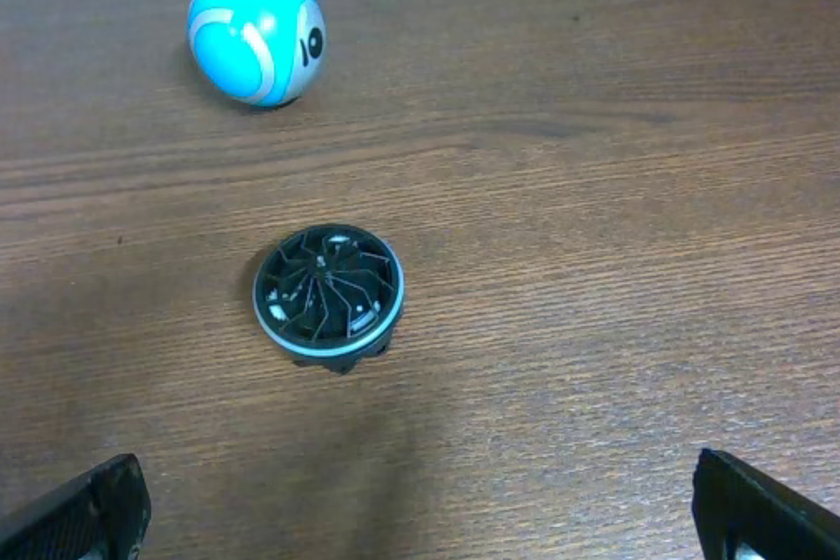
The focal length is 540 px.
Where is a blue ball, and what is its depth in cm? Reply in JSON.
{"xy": [256, 29], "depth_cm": 21.9}
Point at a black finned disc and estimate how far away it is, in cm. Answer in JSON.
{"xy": [331, 275], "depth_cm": 18.9}
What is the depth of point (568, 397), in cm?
18.9
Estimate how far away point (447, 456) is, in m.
0.180
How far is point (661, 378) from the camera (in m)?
0.192
